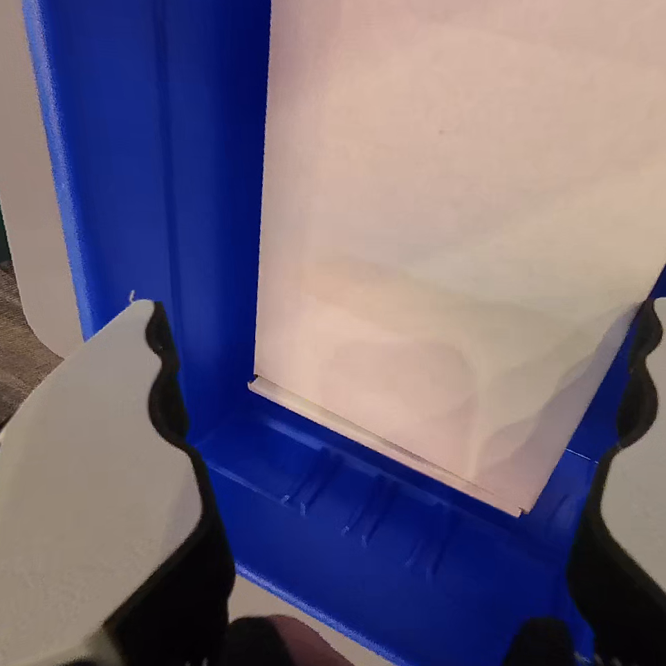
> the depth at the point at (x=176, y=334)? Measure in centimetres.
~18 cm
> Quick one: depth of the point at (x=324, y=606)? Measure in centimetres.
~17 cm
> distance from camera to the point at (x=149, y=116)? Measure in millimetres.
~134 mm
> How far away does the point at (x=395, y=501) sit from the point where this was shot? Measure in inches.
~8 in
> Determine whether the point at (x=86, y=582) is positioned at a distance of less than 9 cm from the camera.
yep
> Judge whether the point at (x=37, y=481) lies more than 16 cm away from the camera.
nope
